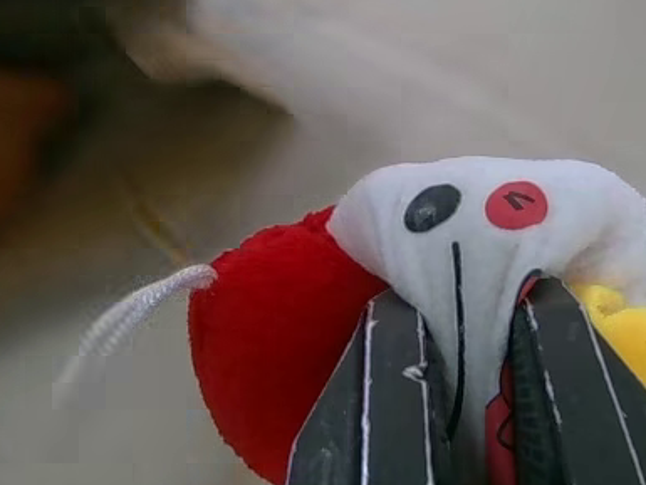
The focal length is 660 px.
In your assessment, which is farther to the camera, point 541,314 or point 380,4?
point 380,4

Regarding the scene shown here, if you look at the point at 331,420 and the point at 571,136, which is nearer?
the point at 331,420

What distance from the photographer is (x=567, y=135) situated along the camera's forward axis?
268 millimetres

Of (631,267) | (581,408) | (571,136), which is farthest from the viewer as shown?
(571,136)

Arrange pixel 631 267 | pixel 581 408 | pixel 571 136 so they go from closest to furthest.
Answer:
1. pixel 581 408
2. pixel 631 267
3. pixel 571 136

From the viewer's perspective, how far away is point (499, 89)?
292mm

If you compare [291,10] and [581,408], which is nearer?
[581,408]

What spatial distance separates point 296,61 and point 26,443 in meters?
0.198

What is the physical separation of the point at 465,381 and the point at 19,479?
0.520ft

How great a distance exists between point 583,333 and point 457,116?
0.222 meters

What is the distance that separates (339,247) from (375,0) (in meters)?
0.281

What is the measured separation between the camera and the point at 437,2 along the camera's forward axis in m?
0.345

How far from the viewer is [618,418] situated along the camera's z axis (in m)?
0.062

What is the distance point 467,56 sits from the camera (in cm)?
31.1

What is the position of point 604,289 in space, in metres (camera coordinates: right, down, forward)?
(0.041, 0.007, 0.093)

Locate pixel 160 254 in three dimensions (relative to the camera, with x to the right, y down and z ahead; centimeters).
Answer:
(-5.6, 0.4, 23.7)

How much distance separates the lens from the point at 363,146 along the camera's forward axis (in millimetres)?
270

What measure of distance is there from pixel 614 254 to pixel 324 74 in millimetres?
230

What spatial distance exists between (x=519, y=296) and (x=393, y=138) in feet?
0.664

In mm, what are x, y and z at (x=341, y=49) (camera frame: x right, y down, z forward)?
(9, -94, 319)

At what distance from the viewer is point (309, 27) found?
0.334 m

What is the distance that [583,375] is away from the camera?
65mm

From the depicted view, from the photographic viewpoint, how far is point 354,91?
29.7 cm
